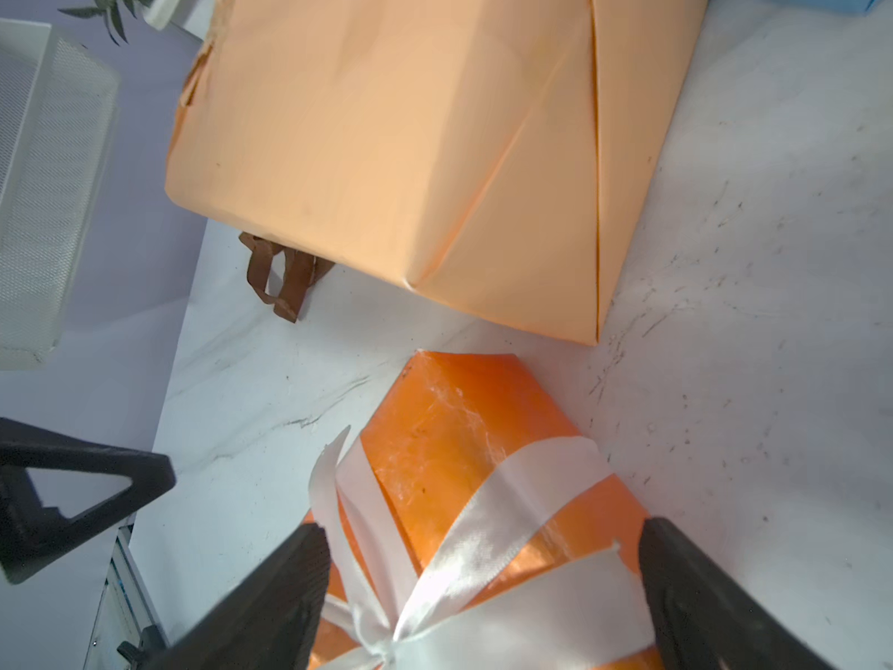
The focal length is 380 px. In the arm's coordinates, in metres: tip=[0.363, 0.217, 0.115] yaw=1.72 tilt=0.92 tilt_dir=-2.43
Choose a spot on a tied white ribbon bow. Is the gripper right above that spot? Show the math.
Tied white ribbon bow: pixel (572, 620)
Where the gripper would land: (516, 529)
Error right in the picture ≈ 0.014 m
Error up in the picture ≈ -0.019 m
Picture right, in the arm's axes = (cos(yaw), sin(yaw)) = (cos(1.72), sin(1.72)) = (-0.149, 0.989)
Picture up, in the arm's axes = (-sin(yaw), cos(yaw)) = (-0.989, -0.149)
Move = error right * picture right + error up * picture up = 0.014 * (-0.149, 0.989) + (-0.019) * (-0.989, -0.149) = (0.017, 0.017) m
New position = tip + move = (0.363, 0.217) + (0.017, 0.017) = (0.380, 0.234) m
Length of the move = sqrt(0.017^2 + 0.017^2) = 0.024 m
Lined up (within 0.02 m)? 0.024 >= 0.02, so no
